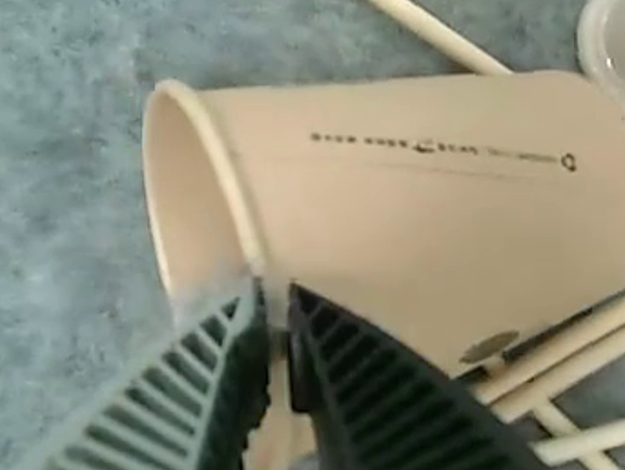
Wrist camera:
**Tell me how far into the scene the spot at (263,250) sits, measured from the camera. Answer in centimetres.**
about 13.0 cm

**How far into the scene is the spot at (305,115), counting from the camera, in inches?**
about 5.5 in

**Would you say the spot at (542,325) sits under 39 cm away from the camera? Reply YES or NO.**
YES

